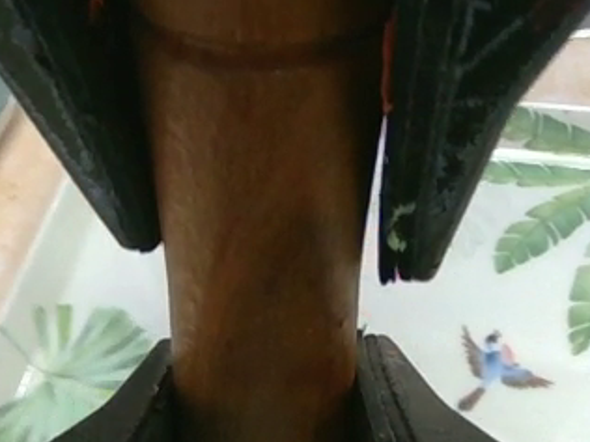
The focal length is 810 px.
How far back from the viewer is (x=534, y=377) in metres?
0.269

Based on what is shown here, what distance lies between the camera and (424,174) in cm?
7.7

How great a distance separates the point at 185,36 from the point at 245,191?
0.056ft

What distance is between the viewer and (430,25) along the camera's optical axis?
6.6 cm

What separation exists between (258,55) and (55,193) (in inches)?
11.43

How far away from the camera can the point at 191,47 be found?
75 mm

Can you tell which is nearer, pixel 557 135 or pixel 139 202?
pixel 139 202

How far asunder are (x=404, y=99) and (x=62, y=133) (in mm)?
34

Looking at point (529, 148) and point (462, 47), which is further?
point (529, 148)

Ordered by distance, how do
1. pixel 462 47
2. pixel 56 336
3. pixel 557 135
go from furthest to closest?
pixel 557 135, pixel 56 336, pixel 462 47

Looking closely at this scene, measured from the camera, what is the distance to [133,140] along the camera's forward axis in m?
0.087

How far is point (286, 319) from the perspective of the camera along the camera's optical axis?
0.309 feet

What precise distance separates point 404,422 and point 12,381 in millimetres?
231

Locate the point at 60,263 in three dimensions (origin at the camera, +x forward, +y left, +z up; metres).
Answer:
(0.321, 0.094, -0.017)

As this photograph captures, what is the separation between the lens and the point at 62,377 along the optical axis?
29.1cm

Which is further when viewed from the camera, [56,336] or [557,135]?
[557,135]

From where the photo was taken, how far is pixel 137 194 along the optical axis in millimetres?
90

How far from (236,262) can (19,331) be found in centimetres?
24.1

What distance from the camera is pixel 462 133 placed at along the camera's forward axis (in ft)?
0.234

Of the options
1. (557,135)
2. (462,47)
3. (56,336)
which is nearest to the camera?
(462,47)

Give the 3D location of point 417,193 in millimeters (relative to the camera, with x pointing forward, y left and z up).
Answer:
(80, -12, 3)

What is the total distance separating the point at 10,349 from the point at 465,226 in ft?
0.585

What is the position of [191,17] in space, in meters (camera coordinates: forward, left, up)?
(0.073, 0.009, 0.018)
